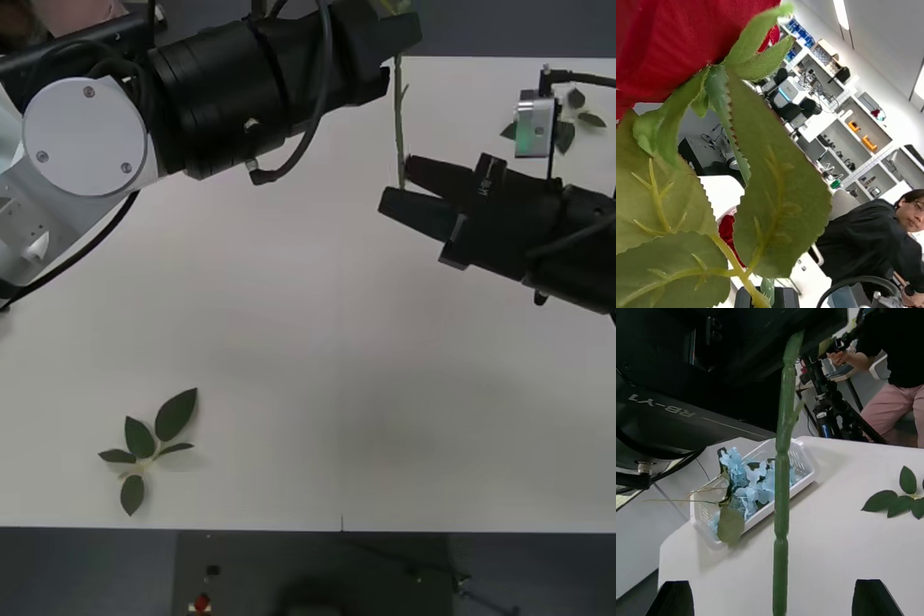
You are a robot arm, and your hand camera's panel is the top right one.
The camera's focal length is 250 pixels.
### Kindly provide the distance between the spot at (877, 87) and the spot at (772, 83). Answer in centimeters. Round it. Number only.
401

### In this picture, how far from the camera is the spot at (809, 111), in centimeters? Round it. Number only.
209

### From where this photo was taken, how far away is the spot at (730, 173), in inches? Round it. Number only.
98

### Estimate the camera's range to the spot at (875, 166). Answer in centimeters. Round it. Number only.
542

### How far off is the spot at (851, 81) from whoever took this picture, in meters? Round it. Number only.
5.69

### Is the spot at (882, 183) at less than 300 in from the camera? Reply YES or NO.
YES.

